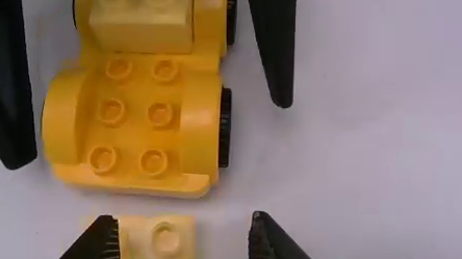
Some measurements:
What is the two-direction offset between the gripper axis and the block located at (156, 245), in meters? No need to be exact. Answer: Aiming the tool tip at the block located at (156, 245) without moving forward requires 0.01 meters to the left and 0.02 meters down.
